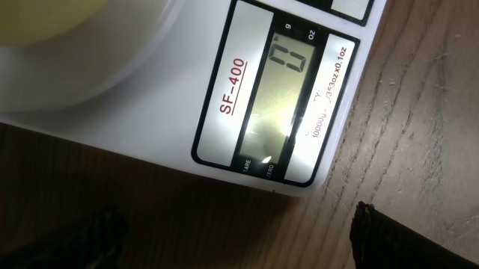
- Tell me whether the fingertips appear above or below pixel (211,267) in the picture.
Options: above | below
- above
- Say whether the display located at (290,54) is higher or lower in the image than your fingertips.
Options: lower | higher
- higher
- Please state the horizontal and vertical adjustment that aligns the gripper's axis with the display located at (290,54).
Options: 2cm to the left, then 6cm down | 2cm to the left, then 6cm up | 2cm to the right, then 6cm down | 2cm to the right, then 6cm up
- 2cm to the right, then 6cm up
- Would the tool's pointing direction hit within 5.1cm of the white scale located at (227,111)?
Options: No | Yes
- Yes
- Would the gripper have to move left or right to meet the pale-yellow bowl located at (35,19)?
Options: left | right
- left
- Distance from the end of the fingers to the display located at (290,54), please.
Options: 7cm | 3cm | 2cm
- 7cm
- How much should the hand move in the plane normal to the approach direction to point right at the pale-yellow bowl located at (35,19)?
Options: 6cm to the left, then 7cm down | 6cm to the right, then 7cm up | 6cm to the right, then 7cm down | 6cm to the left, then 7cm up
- 6cm to the left, then 7cm up
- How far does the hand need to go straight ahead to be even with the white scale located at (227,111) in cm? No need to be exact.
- 2cm
